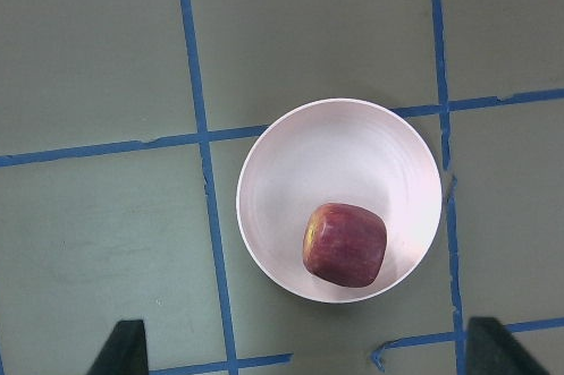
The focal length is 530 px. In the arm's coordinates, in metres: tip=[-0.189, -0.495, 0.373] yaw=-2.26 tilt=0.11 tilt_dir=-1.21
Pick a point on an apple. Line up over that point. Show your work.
Apple: pixel (344, 239)
Going straight down, the gripper lands at: (267, 202)
Gap right in the image: about 0.063 m
Gap up in the image: about -0.027 m
Image right, in the arm's axes = (cos(yaw), sin(yaw)) = (cos(-2.26), sin(-2.26)) = (-0.636, -0.772)
Image up, in the arm's axes = (-sin(yaw), cos(yaw)) = (0.772, -0.636)
Move = gap right * image right + gap up * image up = 0.063 * (-0.636, -0.772) + (-0.027) * (0.772, -0.636) = (-0.061, -0.031) m
Goal = tip + move = (-0.189, -0.495) + (-0.061, -0.031) = (-0.250, -0.526) m
Length of the move = sqrt((-0.061)^2 + (-0.031)^2) = 0.068 m
Lined up to begin with (within 0.02 m)? 0.068 >= 0.02, so no
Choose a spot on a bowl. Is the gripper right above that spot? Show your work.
Bowl: pixel (342, 151)
Going straight down, the gripper lands at: (267, 202)
Gap right in the image: about 0.074 m
Gap up in the image: about 0.048 m
Image right, in the arm's axes = (cos(yaw), sin(yaw)) = (cos(-2.26), sin(-2.26)) = (-0.636, -0.772)
Image up, in the arm's axes = (-sin(yaw), cos(yaw)) = (0.772, -0.636)
Move = gap right * image right + gap up * image up = 0.074 * (-0.636, -0.772) + 0.048 * (0.772, -0.636) = (-0.010, -0.088) m
Goal = tip + move = (-0.189, -0.495) + (-0.010, -0.088) = (-0.199, -0.583) m
Length of the move = sqrt((-0.010)^2 + (-0.088)^2) = 0.089 m
Lined up (within 0.02 m)? 0.089 >= 0.02, so no
